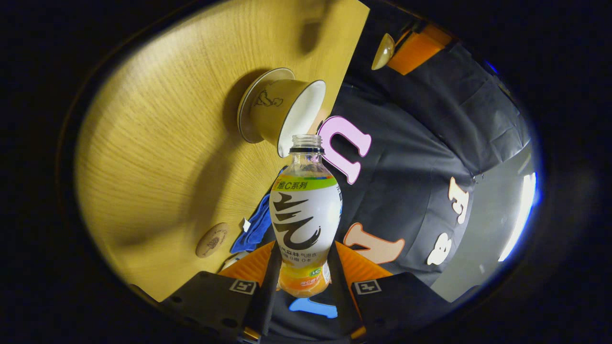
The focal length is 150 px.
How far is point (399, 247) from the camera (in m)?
0.572
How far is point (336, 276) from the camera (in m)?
0.080
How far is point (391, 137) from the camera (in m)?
0.674
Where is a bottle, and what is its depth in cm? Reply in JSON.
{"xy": [304, 194], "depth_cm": 9.4}
